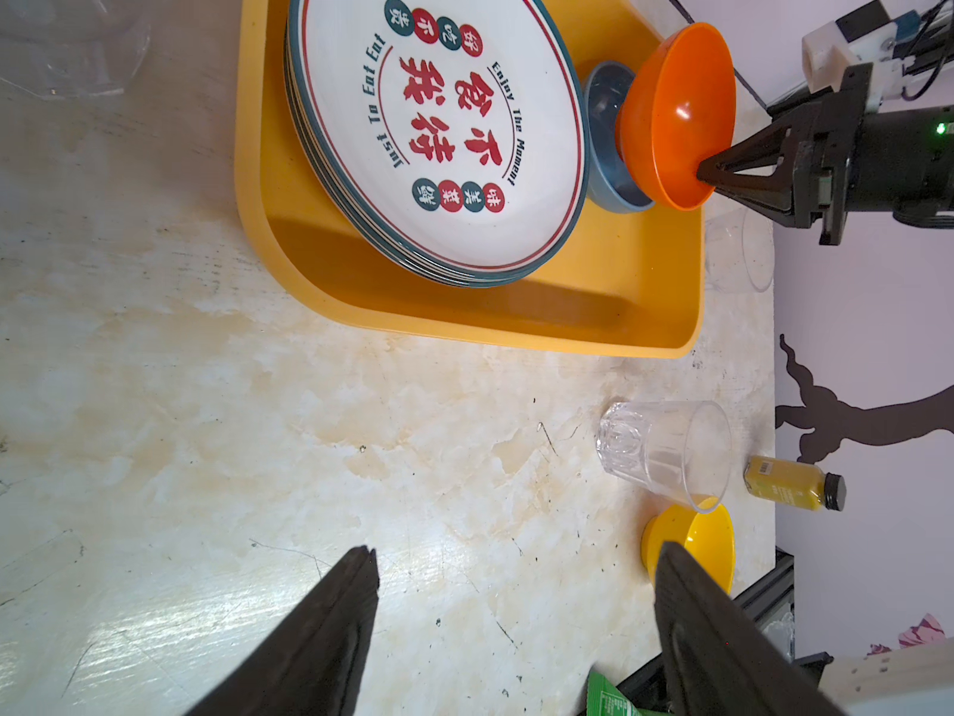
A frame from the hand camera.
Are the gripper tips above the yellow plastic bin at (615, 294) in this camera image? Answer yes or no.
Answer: No
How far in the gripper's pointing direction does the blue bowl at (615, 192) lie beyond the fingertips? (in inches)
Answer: ~11.0 in
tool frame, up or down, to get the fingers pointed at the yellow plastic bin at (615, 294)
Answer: Down
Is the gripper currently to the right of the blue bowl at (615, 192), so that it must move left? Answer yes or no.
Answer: No
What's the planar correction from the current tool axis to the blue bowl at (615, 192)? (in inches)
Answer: Right 3.5 in; up 1.7 in
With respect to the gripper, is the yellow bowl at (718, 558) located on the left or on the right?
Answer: Right
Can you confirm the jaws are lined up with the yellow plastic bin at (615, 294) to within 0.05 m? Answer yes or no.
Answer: No
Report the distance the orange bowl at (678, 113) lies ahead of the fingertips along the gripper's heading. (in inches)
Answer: ~11.9 in
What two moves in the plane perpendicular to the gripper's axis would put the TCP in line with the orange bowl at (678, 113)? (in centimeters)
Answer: Right 14.0 cm; up 9.6 cm
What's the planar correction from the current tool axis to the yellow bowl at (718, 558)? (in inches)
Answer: Right 8.6 in; down 11.3 in
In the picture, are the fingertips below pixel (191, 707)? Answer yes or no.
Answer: No
